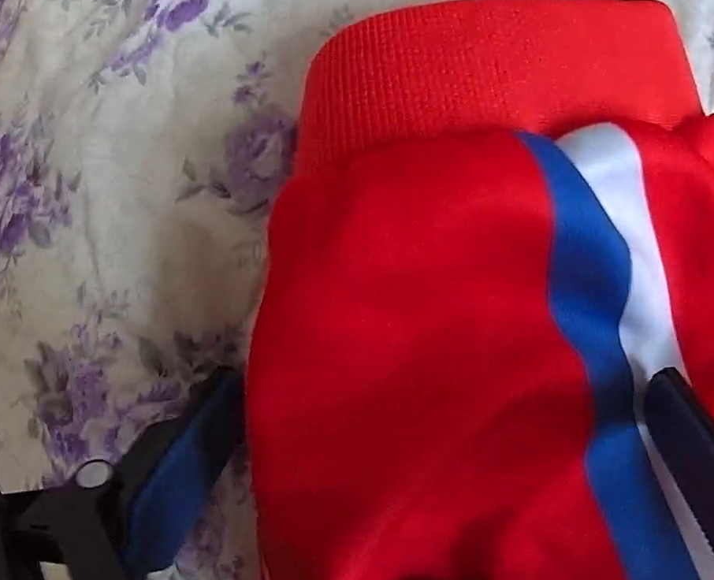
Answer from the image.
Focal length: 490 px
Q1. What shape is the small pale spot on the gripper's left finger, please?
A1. Round

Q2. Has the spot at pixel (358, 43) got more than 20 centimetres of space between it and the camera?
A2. No

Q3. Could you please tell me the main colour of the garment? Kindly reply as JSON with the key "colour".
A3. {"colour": "red"}

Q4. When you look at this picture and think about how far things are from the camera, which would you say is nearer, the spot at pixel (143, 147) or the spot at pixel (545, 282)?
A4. The spot at pixel (545, 282)

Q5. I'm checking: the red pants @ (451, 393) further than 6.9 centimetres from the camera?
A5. Yes

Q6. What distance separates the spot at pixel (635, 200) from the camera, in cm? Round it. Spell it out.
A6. Ten centimetres

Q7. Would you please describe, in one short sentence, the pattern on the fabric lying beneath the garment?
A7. It has a floral print of purple flowers with greyish leaves on a pale background.

